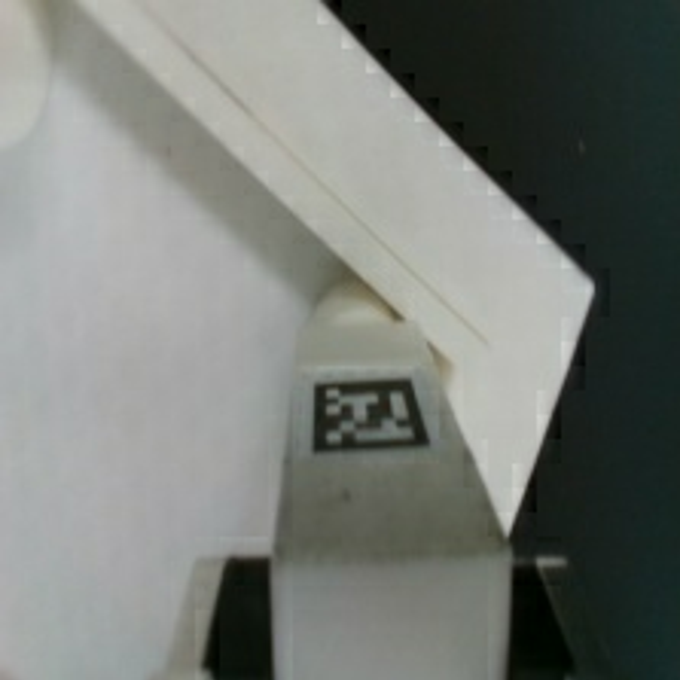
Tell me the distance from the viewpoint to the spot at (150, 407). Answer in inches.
5.9 in
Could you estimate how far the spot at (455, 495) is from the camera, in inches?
2.7 in
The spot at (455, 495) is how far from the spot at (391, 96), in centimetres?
6.5 cm
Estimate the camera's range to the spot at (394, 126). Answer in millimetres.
116 mm
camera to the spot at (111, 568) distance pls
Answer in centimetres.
15.7 cm
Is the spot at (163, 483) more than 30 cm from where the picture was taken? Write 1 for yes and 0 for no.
0
